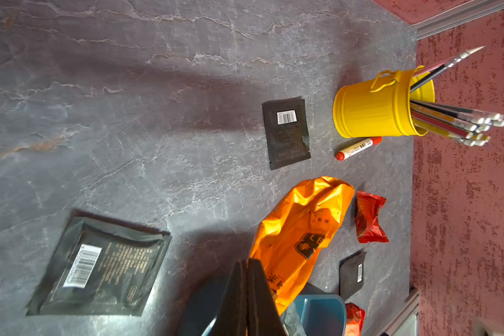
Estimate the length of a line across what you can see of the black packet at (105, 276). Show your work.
True span ≈ 9.4 cm
Opposite edges: (52, 255), (149, 294)
Apparent span = √((149 - 52)² + (294 - 255)²) = 105 px
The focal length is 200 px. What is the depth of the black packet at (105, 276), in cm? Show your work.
Depth = focal length × true span / apparent span = 200 × 9.4 / 105 = 17.9 cm
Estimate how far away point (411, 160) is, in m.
0.55
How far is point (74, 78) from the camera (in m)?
0.17
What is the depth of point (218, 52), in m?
0.24
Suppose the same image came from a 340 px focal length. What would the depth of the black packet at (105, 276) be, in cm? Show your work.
Depth = focal length × true span / apparent span = 340 × 9.4 / 105 = 30.4 cm
